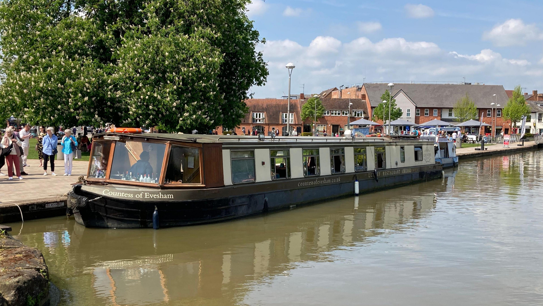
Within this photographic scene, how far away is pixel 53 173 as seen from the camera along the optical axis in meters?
17.4

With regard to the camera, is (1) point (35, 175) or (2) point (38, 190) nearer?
(2) point (38, 190)

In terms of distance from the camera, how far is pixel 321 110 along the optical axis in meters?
73.1

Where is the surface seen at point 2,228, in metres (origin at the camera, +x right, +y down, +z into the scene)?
(-4.70, 1.31, 8.45)

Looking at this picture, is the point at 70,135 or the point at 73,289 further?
the point at 70,135

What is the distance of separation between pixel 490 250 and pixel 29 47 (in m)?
20.8

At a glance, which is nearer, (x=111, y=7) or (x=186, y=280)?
(x=186, y=280)

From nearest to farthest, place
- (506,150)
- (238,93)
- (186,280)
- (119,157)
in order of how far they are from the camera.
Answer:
1. (186,280)
2. (119,157)
3. (238,93)
4. (506,150)

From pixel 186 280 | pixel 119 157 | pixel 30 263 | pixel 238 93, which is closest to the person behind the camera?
pixel 30 263

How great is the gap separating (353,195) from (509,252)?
811 cm

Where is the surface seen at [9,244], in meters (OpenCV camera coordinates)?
(-4.08, 1.42, 7.52)

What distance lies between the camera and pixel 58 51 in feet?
71.1

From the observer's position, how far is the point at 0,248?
724cm

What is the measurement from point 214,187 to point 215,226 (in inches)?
39.1

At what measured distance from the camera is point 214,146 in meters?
12.4

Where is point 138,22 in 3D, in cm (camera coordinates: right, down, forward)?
(-626, -616, 2278)

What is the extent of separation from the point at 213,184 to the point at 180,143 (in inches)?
52.7

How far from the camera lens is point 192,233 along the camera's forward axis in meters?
11.5

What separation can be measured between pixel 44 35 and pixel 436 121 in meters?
40.7

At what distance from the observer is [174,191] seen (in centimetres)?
1146

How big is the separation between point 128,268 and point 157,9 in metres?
16.4

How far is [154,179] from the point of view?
1161 centimetres

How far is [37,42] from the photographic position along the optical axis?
22.2 m
